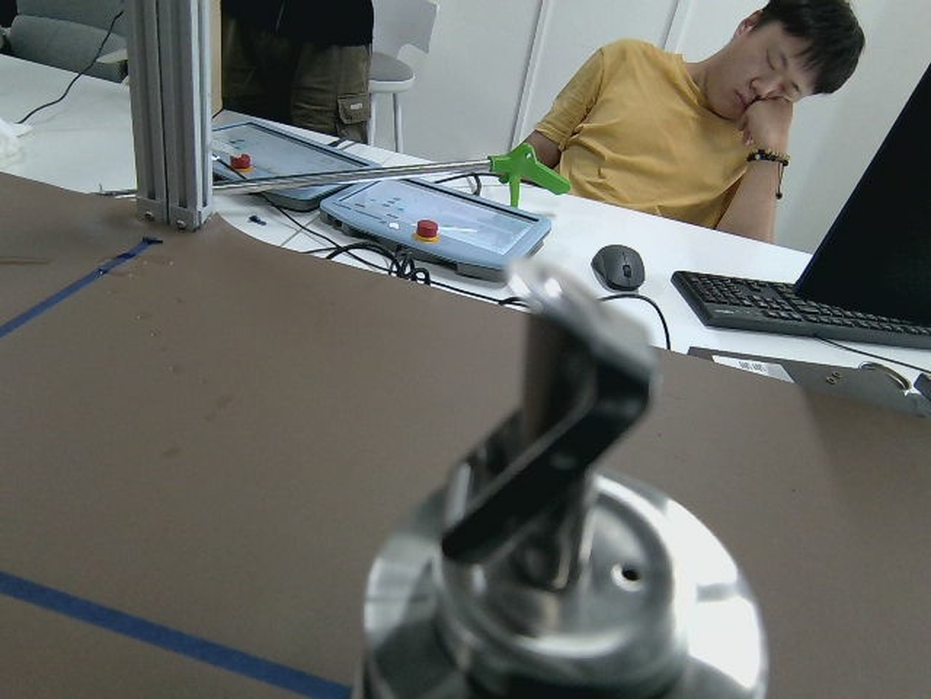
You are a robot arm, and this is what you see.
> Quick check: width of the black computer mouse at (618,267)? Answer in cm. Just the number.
7.1
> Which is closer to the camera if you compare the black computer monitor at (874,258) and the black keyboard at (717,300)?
black computer monitor
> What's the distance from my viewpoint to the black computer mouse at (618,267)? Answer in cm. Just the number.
96.9
